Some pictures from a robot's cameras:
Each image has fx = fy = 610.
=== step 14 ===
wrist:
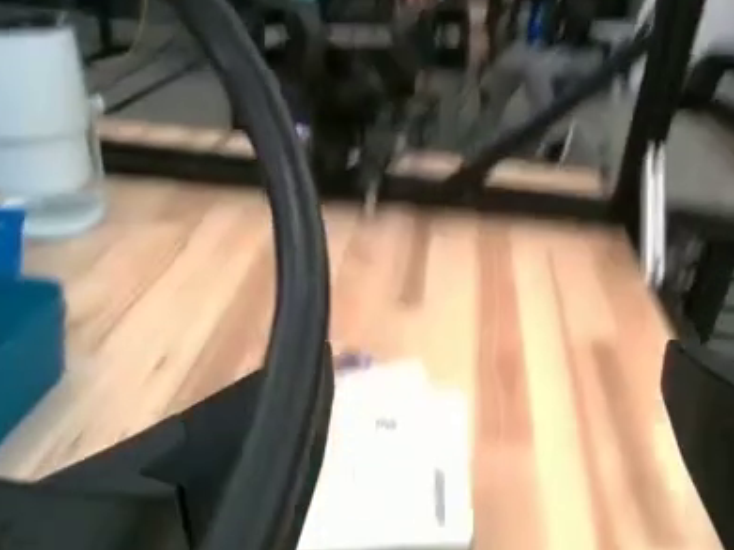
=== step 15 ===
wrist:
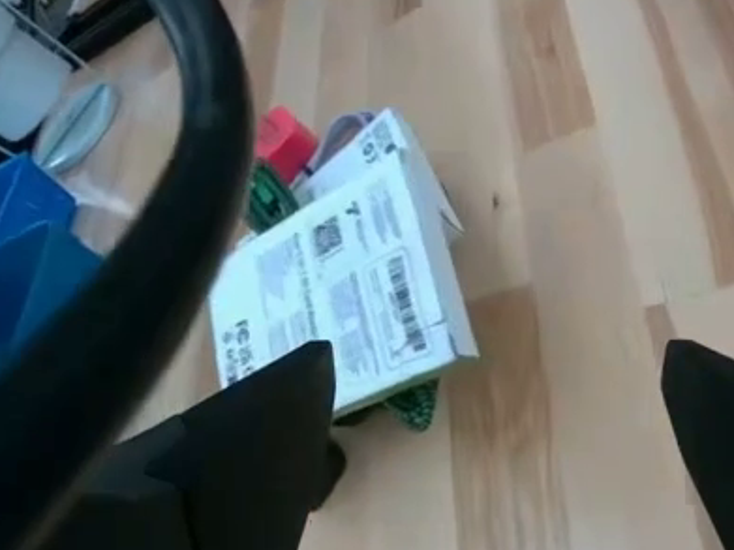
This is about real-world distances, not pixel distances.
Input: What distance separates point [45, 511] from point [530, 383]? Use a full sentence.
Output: Taking depth into account, point [45, 511] and point [530, 383] are 223 millimetres apart.
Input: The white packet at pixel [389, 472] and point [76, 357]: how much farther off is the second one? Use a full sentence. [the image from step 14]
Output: Point [76, 357] is farther from the camera than the white packet at pixel [389, 472] by 179 millimetres.
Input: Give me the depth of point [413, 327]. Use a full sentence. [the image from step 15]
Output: The distance from the camera to point [413, 327] comes out to 208 millimetres.
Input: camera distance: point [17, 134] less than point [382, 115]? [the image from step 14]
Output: Yep.
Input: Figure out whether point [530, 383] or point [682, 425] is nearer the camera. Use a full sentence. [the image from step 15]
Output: Of point [682, 425] and point [530, 383], nearest the camera position is point [682, 425].
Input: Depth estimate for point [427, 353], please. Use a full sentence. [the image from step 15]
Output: Seen from the camera, point [427, 353] lies at a depth of 203 millimetres.
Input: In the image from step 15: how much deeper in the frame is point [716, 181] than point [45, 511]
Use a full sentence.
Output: Along the optical axis, point [716, 181] lies beyond point [45, 511] by 188 millimetres.
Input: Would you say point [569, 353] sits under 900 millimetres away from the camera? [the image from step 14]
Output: Yep.
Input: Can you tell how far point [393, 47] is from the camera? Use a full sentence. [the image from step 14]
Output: The distance from the camera to point [393, 47] is 539 millimetres.
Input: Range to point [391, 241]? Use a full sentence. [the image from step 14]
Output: Point [391, 241] sits 664 millimetres from the camera.
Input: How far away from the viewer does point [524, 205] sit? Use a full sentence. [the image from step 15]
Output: The distance from the camera to point [524, 205] comes out to 284 millimetres.
